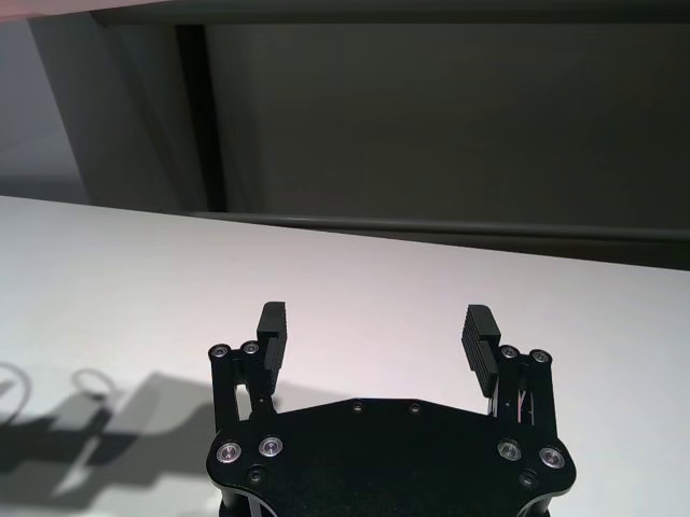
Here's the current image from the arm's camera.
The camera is 21.6 centimeters above the table.
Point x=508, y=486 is 12.1 centimeters above the table.
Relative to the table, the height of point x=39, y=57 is 17.2 centimeters.
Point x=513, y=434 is 12.2 centimeters above the table.
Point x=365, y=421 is 12.3 centimeters above the table.
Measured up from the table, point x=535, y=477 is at 12.0 centimeters.
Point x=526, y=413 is 10.9 centimeters above the table.
